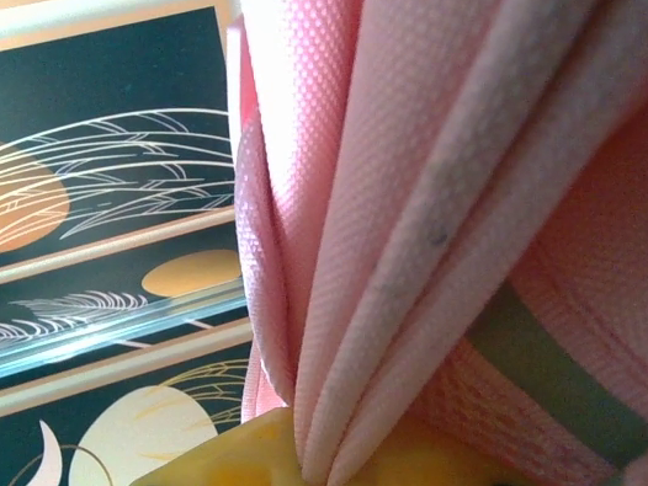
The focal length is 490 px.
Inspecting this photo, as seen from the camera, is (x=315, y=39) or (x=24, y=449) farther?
(x=24, y=449)

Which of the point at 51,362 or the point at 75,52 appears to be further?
the point at 51,362

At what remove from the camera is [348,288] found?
2.52 inches

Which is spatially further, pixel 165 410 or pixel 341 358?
pixel 165 410

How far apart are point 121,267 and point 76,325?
214 mm

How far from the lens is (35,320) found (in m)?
0.771

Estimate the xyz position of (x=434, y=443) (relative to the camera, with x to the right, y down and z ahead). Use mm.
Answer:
(17, 30, 73)

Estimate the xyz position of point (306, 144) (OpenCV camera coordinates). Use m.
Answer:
(-0.003, -0.016, 0.077)

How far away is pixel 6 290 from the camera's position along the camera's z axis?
2.179 feet

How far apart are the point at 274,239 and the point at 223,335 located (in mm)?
830

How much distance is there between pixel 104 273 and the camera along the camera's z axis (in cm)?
71.1

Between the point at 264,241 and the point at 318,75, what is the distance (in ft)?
0.098

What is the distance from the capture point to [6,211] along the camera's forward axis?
1.704ft

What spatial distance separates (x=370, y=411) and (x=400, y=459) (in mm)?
12

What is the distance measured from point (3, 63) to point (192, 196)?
0.266 meters

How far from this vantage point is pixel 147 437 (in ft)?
2.643

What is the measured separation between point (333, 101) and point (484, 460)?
5.7 centimetres

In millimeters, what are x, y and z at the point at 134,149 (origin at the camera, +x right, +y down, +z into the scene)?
(-197, -97, 502)

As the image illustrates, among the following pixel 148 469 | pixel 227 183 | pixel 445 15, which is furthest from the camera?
pixel 148 469

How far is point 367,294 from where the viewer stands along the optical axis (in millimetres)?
61

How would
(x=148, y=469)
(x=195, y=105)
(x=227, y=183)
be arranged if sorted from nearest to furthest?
(x=195, y=105) < (x=227, y=183) < (x=148, y=469)

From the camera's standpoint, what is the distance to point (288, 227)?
84 millimetres

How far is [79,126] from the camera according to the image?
0.450 meters
